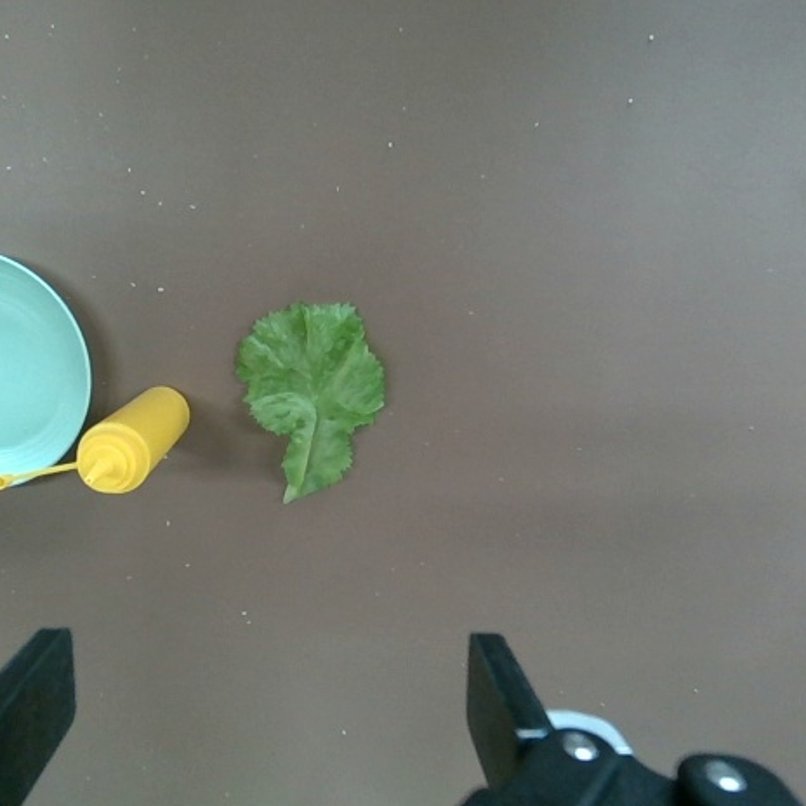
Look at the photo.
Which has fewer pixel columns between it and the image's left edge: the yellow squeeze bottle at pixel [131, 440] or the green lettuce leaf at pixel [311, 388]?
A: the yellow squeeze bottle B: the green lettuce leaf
A: the yellow squeeze bottle
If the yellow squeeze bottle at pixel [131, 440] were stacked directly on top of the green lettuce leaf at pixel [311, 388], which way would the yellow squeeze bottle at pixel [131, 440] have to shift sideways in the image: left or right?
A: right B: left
A: right
